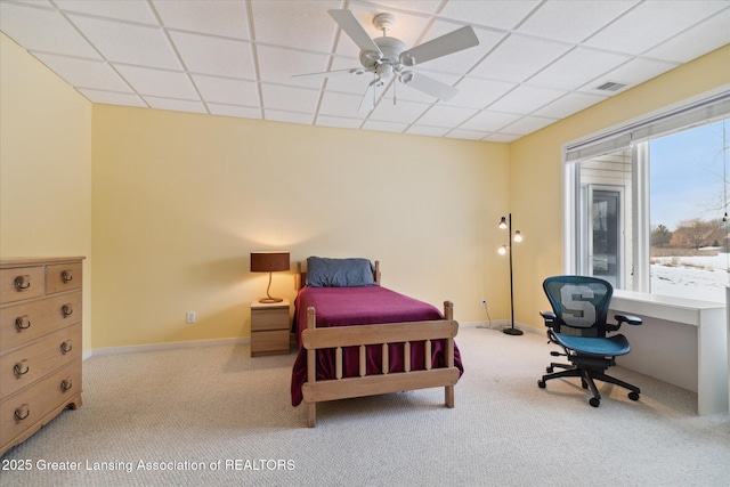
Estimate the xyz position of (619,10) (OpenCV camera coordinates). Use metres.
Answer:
(1.60, -1.46, 2.02)

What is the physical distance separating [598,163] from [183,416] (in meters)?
4.67

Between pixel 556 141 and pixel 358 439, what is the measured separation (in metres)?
3.90

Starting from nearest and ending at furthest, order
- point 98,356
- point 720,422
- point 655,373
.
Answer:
point 720,422 < point 655,373 < point 98,356

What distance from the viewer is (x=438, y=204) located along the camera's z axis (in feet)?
14.5

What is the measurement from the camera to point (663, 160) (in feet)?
9.70

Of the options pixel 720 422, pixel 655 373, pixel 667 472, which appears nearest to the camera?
pixel 667 472

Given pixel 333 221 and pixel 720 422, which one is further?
pixel 333 221

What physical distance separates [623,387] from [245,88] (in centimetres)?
406

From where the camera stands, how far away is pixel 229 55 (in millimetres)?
2502

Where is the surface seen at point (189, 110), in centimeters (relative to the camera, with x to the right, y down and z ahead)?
(-193, -147, 353)

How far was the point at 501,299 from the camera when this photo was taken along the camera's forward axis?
4.63 meters

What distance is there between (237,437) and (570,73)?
374 cm

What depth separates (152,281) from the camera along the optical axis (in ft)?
11.6

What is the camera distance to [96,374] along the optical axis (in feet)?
9.39

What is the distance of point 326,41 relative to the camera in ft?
7.66

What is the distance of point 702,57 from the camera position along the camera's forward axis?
2514 millimetres

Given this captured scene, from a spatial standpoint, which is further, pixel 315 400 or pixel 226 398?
pixel 226 398

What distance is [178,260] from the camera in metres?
3.60

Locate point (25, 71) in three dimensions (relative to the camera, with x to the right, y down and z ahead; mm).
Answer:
(-2629, -1334, 2486)

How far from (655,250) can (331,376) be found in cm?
320

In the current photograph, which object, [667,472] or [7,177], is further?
[7,177]

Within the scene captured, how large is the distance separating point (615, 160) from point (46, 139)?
5.50 meters
